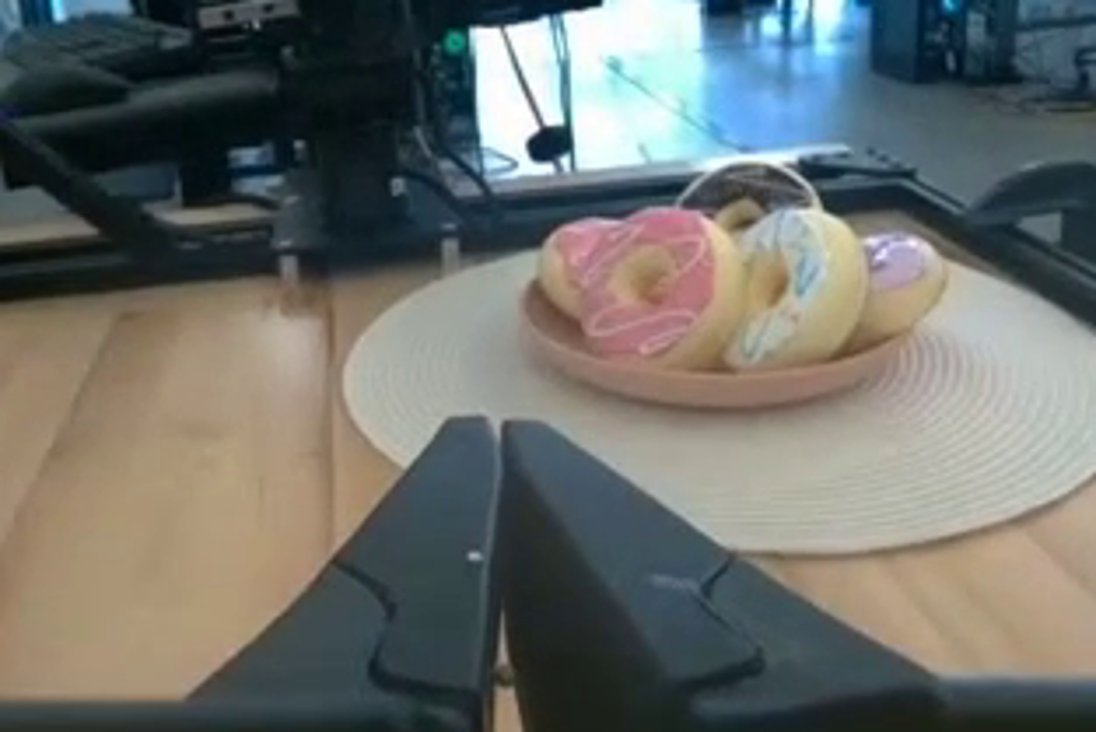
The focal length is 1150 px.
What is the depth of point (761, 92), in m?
4.506
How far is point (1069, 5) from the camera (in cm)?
478.4
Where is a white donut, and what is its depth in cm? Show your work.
Pixel: (800, 246)
Edge pixels: (796, 211), (796, 366)
Apparent size = 366 - 211 = 155 px
Actual size ≈ 7.1 cm
Distance = focal length * actual size / apparent size = 1150 * 7.1 / 155 = 52.7 cm
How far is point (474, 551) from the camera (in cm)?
7.6
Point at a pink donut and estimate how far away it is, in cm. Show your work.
Pixel: (667, 288)
Edge pixels: (583, 273), (742, 300)
Apparent size = sqrt((742 - 583)^2 + (300 - 273)^2) = 161 px
Actual size ≈ 7.9 cm
Distance = focal length * actual size / apparent size = 1150 * 7.9 / 161 = 56.4 cm
